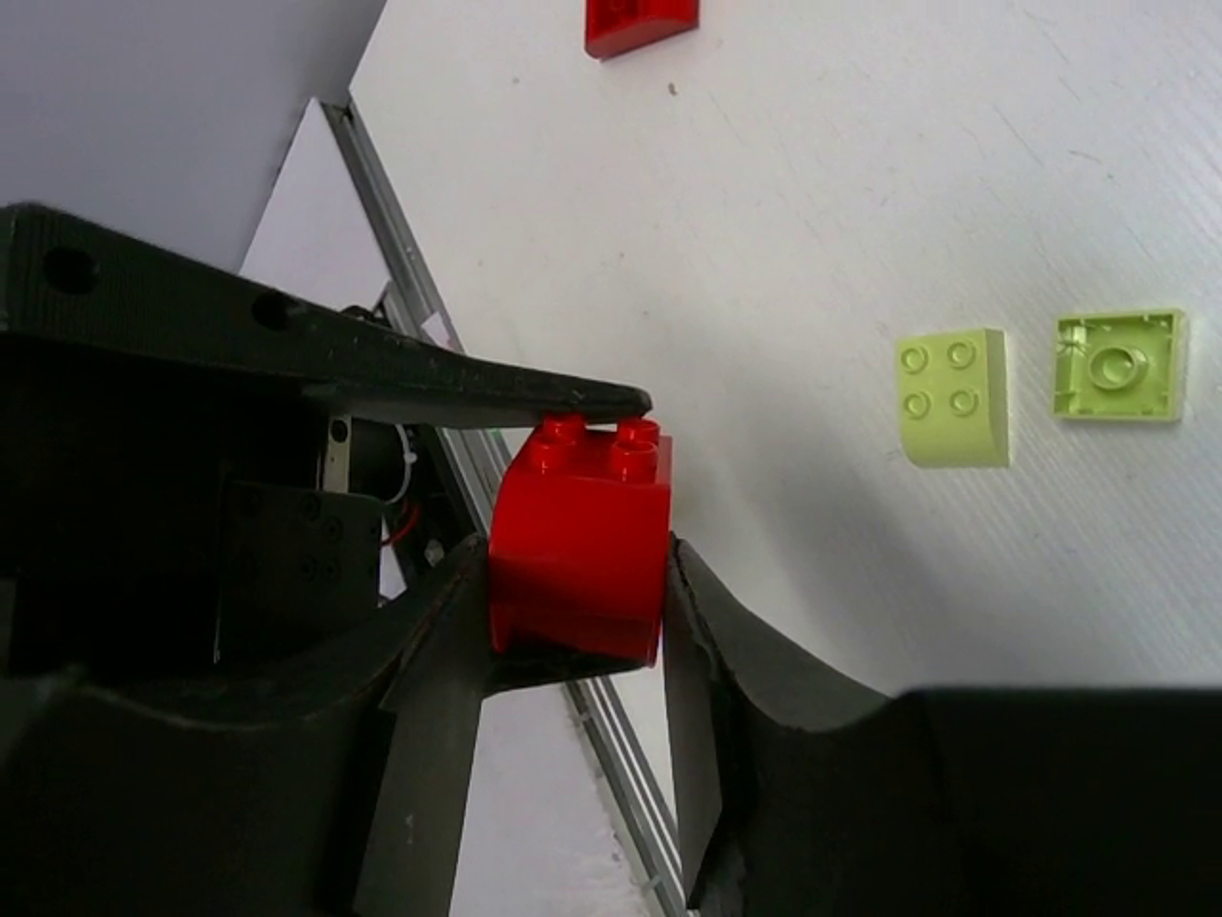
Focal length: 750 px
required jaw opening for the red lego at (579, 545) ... 3.2 cm
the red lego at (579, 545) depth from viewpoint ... 13.5 cm
